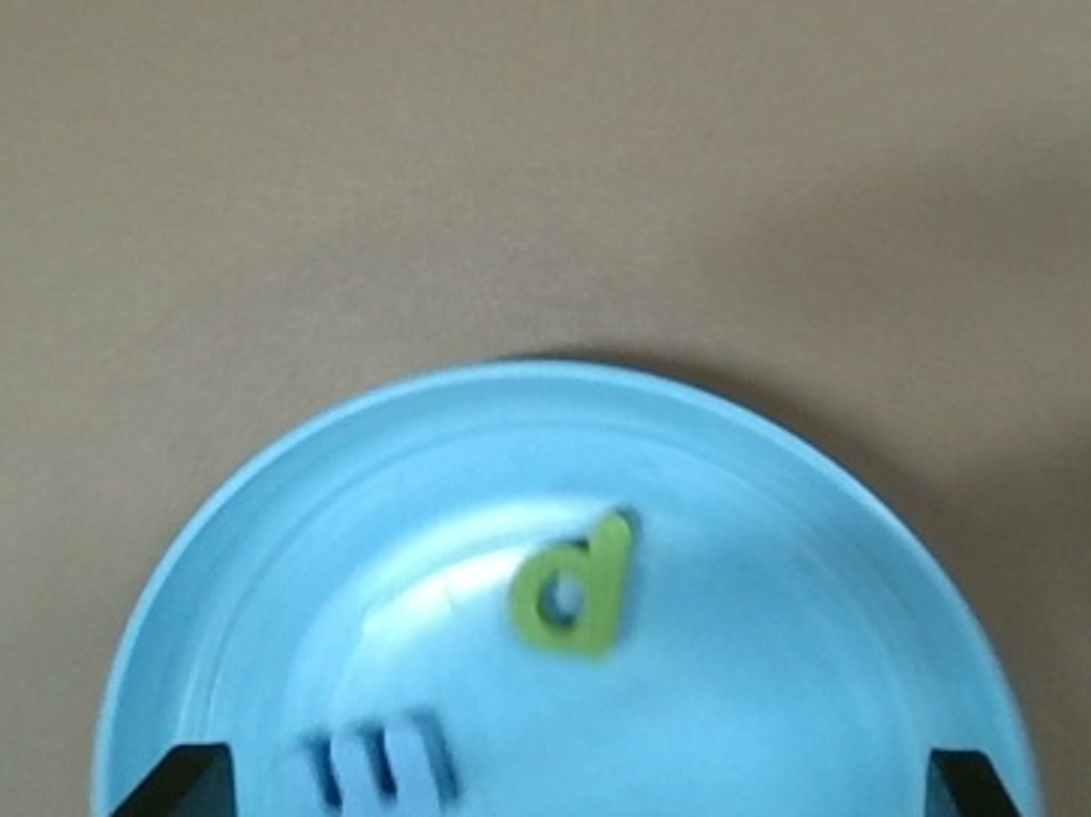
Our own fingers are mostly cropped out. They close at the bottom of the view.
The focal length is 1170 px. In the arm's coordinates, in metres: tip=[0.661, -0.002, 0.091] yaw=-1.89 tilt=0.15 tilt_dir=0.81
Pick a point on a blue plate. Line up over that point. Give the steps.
Blue plate: pixel (794, 659)
Going straight down, the gripper lands at: (662, 645)
Offset right in the image ≈ 0.029 m
Offset up in the image ≈ -0.003 m
Image right, in the arm's axes = (cos(yaw), sin(yaw)) = (cos(-1.89), sin(-1.89)) = (-0.314, -0.949)
Image up, in the arm's axes = (-sin(yaw), cos(yaw)) = (0.949, -0.314)
Move = offset right × image right + offset up × image up = 0.029 × (-0.314, -0.949) + (-0.003) × (0.949, -0.314) = (-0.012, -0.027) m
Target = tip + move = (0.661, -0.002) + (-0.012, -0.027) = (0.649, -0.029) m
Length of the move = √((-0.012)² + (-0.027)²) = 0.030 m
Already lined up (within 0.02 m)? 0.030 ≥ 0.02, so no
